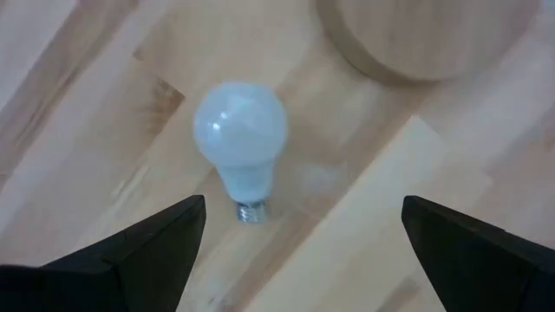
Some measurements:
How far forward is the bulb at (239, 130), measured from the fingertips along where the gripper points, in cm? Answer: Something like 6.0 cm.
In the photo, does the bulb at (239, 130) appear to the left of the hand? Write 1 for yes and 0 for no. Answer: 1
